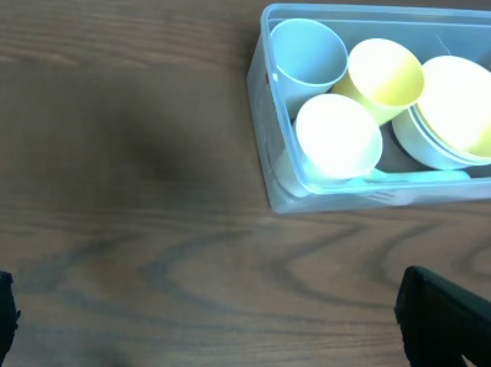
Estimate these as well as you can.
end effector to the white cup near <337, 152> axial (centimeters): 21.5
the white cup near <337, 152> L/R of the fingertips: right
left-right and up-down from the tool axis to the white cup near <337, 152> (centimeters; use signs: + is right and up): 11.0, -7.2
